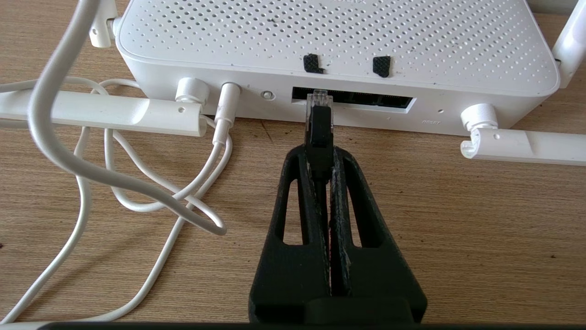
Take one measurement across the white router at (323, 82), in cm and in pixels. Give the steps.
Physical size ≈ 22.2 cm
Edges: (138, 82), (567, 82)
Apparent size = 567 - 138 = 429 px
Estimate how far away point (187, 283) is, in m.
0.122
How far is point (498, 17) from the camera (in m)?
0.150
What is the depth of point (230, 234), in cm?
13.2
